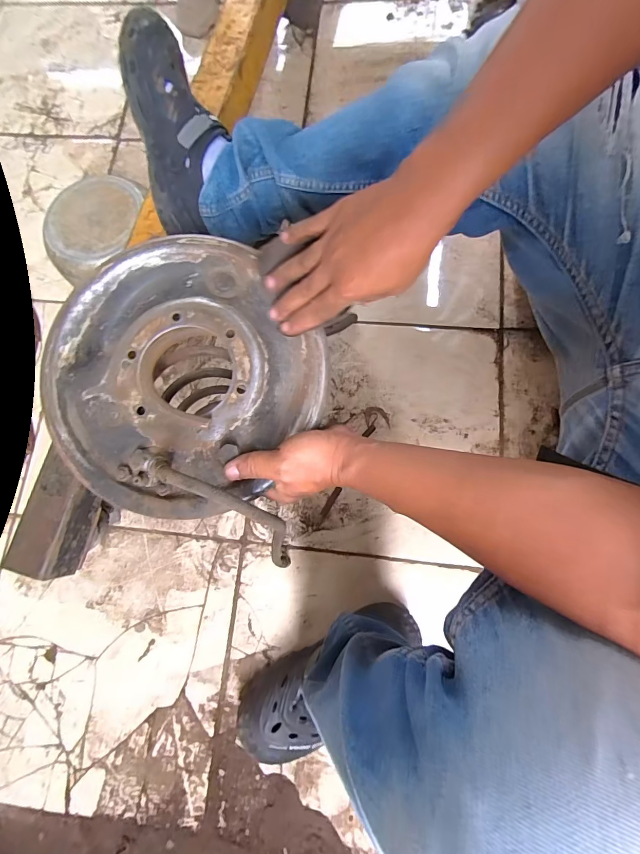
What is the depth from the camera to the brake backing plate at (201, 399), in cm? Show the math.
Edges: (182, 236), (182, 519)
Real size across the view ~ 26.7 cm
Size in pixels = 519 - 236 = 283 px
Focal length ~ 380 px
Depth = focal length * real size / size in pixels = 380 * 26.7 / 283 = 35.9 cm
